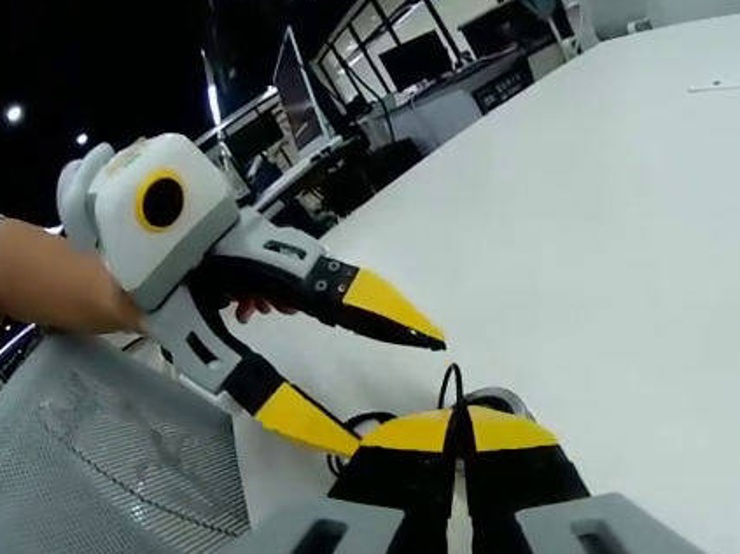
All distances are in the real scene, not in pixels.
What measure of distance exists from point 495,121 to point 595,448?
0.615 m

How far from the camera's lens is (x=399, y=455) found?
81 mm

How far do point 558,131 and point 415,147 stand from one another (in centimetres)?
205.4

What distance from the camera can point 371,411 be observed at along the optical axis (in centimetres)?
21.9

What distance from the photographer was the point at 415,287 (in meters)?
0.308

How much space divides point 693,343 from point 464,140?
568 mm

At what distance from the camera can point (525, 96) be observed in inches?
25.22

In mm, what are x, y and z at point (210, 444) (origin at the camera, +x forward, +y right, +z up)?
(281, -145, -147)

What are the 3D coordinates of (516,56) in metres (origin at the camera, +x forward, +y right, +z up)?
(1.761, 0.815, 1.288)

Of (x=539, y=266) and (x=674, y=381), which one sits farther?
(x=539, y=266)

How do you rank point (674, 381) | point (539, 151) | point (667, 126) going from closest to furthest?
point (674, 381), point (667, 126), point (539, 151)

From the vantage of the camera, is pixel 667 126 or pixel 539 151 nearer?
pixel 667 126

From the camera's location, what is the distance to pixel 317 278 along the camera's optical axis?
17.3 centimetres

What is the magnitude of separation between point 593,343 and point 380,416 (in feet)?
0.411

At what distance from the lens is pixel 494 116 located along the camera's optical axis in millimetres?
640

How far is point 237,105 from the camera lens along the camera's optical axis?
4.288m

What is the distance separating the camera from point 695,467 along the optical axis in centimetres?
7.9
